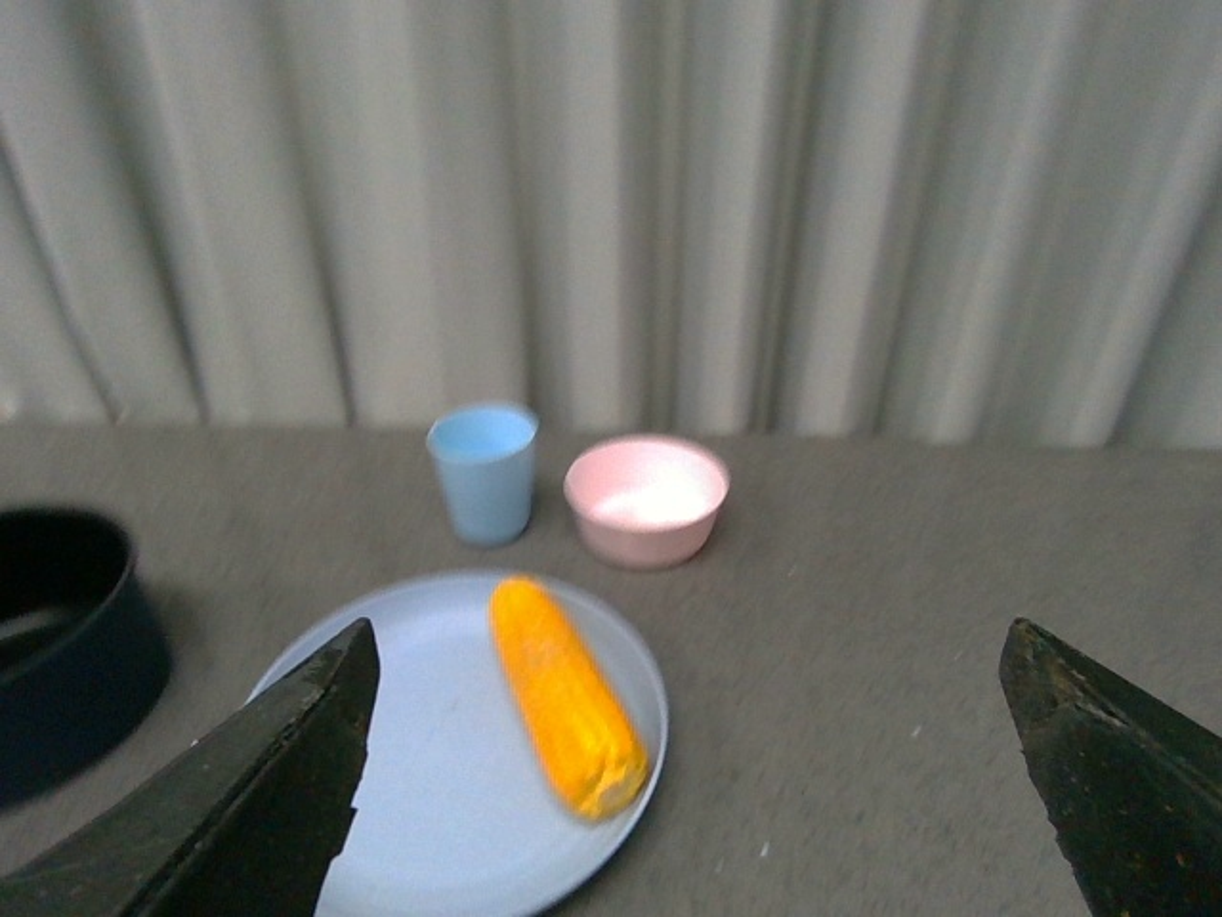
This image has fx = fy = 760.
the corn grasp width (m): 0.046
the plate at 461,826 to the corn at 592,753 dist (m): 0.080
